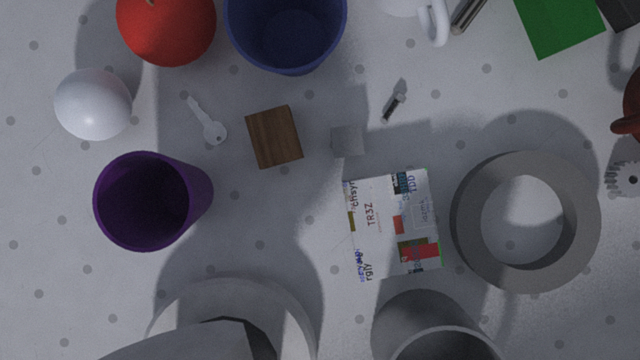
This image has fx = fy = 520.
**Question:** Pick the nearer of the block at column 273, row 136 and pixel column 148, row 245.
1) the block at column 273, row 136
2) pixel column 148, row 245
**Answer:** 2)

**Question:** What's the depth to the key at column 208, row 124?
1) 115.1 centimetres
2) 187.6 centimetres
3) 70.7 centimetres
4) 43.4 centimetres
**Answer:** 4)

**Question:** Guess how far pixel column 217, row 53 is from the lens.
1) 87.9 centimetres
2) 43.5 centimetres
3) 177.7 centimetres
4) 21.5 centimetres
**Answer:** 2)

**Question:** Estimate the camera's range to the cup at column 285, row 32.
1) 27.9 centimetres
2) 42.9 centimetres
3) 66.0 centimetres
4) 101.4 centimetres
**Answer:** 2)

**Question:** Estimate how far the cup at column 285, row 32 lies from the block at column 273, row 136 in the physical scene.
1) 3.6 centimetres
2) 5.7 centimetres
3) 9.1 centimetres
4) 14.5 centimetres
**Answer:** 3)

